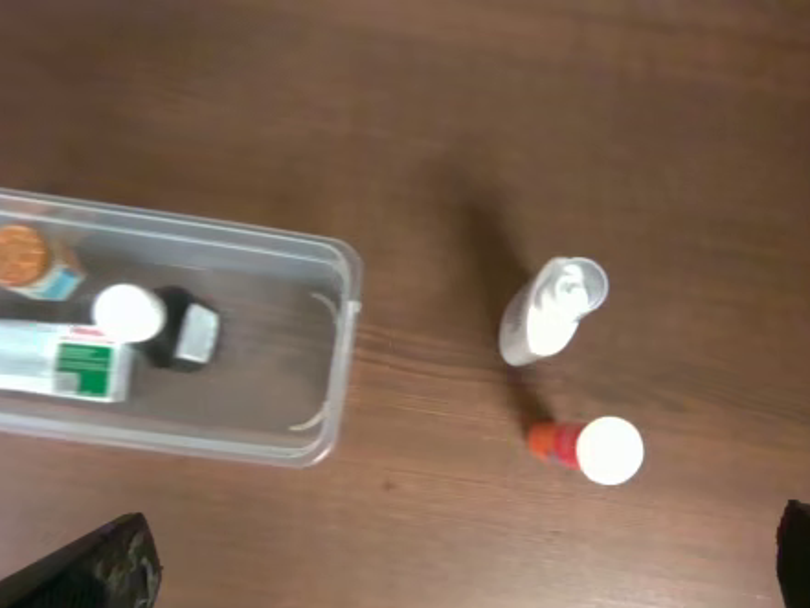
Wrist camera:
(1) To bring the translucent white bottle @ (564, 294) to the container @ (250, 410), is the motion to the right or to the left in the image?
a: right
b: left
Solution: b
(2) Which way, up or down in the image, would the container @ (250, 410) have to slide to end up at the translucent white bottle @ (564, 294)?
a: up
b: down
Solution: a
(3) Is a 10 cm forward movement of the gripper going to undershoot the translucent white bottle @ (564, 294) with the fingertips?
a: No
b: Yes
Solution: b
